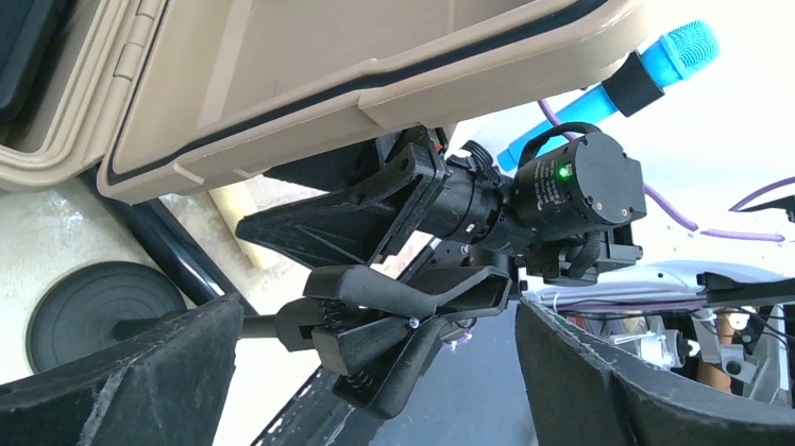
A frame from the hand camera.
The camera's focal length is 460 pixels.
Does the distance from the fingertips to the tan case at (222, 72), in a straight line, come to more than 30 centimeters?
No.

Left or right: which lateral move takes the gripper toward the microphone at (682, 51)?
Right.

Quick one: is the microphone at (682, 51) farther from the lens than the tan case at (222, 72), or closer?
Farther.

